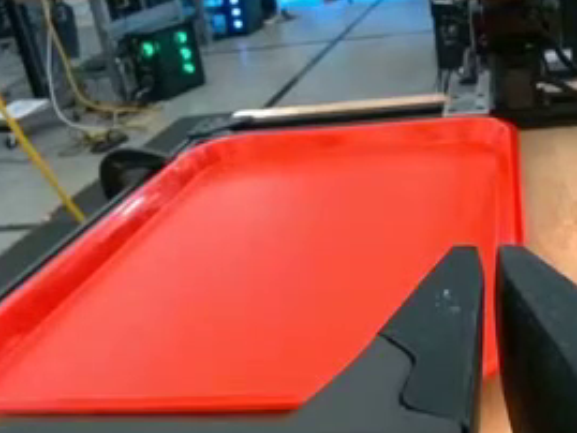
Which is farther away in this picture, the surface at (237, 404) or the surface at (63, 63)? Answer: the surface at (63, 63)
In terms of depth, which comes first from the camera: the surface at (125, 127) or the surface at (348, 31)? Answer: the surface at (125, 127)
Is the surface at (264, 26) more remote from the camera than the surface at (206, 166)? Answer: yes
What's the straight distance from the surface at (125, 127) over to the surface at (206, 166) (feet)? Answer: about 13 ft
